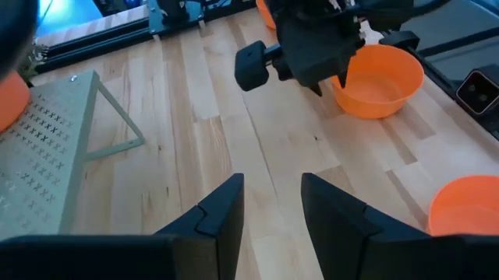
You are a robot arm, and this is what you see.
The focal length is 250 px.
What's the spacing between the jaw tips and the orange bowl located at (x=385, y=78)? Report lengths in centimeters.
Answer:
35.4
